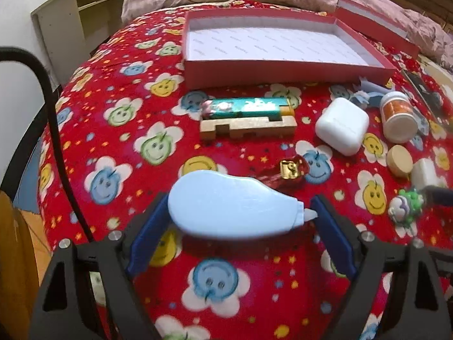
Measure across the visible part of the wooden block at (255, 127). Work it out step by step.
True span ~ 7.6 cm
Edges: (199, 130), (296, 125)
Span in pixels = sqrt((296 - 199)**2 + (130 - 125)**2) = 97 px
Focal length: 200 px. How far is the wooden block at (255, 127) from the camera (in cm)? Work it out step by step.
Depth = focal length * true span / span in pixels = 200 * 7.6 / 97 = 15.7 cm
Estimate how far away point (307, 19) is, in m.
0.295
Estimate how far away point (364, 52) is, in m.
0.257
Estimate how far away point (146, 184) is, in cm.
12.6
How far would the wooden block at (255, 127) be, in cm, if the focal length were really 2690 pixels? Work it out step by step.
Depth = focal length * true span / span in pixels = 2690 * 7.6 / 97 = 210.8 cm
